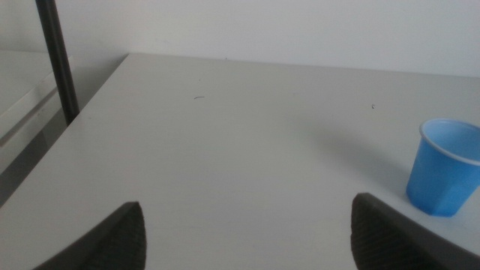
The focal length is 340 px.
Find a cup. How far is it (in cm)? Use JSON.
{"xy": [444, 166], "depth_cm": 29.5}
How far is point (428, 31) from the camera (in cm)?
59.1
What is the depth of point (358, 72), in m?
0.632
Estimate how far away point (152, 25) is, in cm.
60.4
